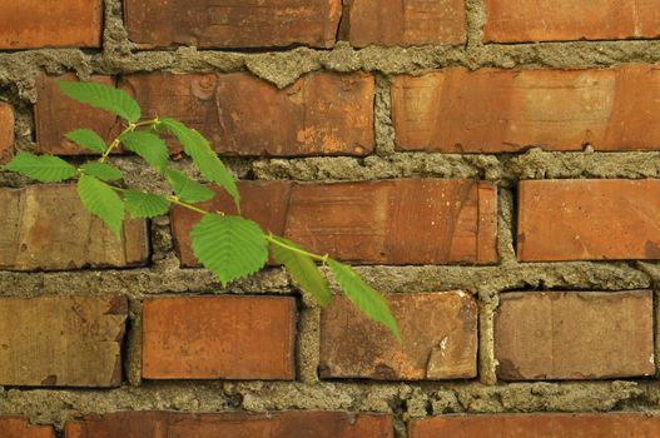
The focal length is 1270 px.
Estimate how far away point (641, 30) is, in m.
1.032
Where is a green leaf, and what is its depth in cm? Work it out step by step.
Pixel: (203, 157)
Edge pixels: (168, 118), (239, 210)
Apparent span = sqrt((239 - 168)**2 + (210 - 118)**2) = 116 px
True span ~ 7.9 cm
Depth = focal length * true span / apparent span = 1270 * 7.9 / 116 = 86.5 cm
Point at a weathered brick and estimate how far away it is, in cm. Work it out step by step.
Pixel: (370, 219)
Edge pixels: (172, 214), (495, 222)
Apparent span = sqrt((495 - 172)**2 + (222 - 214)**2) = 323 px
True span ~ 26.4 cm
Depth = focal length * true span / apparent span = 1270 * 26.4 / 323 = 103.8 cm
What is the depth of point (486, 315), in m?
1.036
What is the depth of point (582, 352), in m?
1.030
